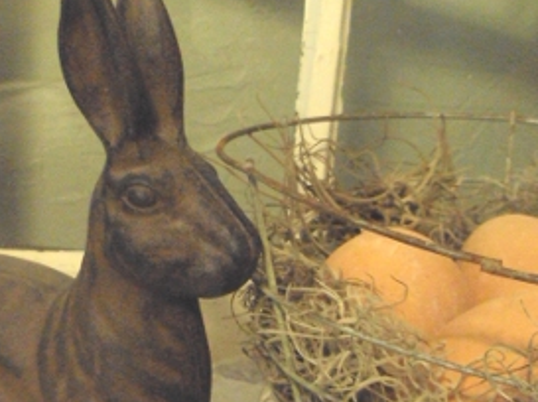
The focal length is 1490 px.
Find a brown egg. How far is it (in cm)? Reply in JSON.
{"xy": [404, 278], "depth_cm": 57.6}
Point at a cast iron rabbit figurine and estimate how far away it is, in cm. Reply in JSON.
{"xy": [83, 326], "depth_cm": 55.2}
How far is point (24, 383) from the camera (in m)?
0.573
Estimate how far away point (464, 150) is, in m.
0.741
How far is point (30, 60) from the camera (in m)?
0.707
